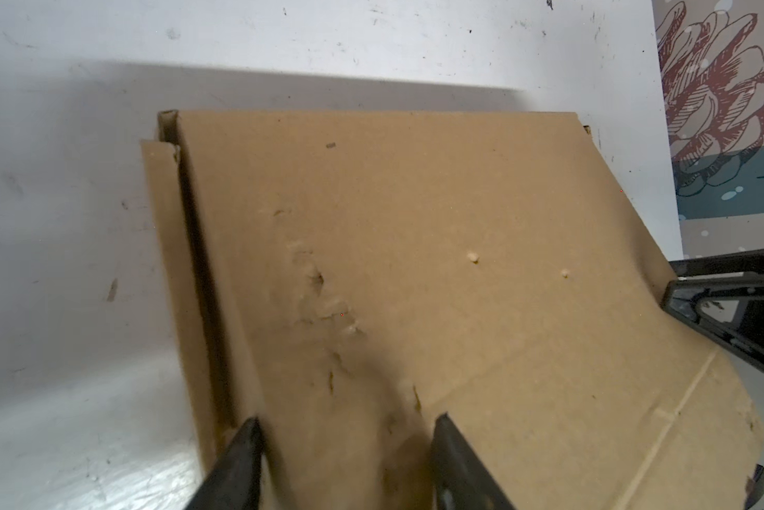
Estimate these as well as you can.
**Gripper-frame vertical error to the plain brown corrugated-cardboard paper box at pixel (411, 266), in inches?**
up 0.8 in

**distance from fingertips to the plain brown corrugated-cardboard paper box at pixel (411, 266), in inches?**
2.2 in

